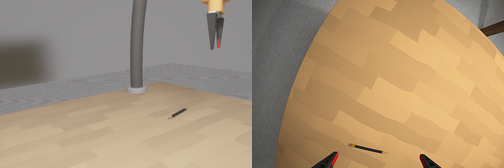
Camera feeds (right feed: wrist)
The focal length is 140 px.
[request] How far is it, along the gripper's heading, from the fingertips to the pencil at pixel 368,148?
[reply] Approximately 19.2 centimeters
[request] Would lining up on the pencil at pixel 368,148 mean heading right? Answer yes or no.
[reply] No
